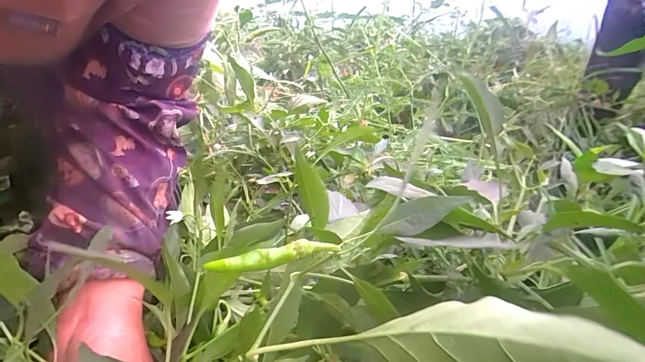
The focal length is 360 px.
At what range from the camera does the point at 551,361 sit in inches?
3.49

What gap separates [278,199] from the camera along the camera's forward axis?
40.1 centimetres

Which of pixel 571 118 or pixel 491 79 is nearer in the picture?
pixel 571 118

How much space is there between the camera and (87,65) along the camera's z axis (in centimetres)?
28.2

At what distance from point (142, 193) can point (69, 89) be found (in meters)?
0.103

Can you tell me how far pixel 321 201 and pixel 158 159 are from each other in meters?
0.167

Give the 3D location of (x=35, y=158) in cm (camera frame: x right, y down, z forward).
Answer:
(-36.9, -2.9, 46.2)

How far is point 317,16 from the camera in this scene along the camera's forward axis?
0.609 m

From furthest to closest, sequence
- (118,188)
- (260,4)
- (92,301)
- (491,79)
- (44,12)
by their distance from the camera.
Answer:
(491,79) → (260,4) → (118,188) → (92,301) → (44,12)

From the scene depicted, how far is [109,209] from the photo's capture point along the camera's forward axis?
0.277m

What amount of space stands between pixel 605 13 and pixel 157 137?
112.1 cm

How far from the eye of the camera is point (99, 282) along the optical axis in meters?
0.254

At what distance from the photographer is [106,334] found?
0.756ft

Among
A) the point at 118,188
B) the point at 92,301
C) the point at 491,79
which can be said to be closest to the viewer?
the point at 92,301

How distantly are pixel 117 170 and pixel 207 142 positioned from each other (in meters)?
0.233

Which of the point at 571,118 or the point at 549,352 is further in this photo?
the point at 571,118

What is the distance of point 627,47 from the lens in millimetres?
258

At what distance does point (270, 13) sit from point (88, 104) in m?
0.433

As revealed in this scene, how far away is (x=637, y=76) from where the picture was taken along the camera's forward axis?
0.716 m

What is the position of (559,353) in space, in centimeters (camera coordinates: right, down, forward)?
(5.8, 4.2, 8.8)

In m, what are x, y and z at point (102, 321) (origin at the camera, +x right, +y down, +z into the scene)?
(-0.145, 0.093, 0.238)

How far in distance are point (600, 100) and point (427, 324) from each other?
0.795 meters

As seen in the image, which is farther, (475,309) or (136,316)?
(136,316)
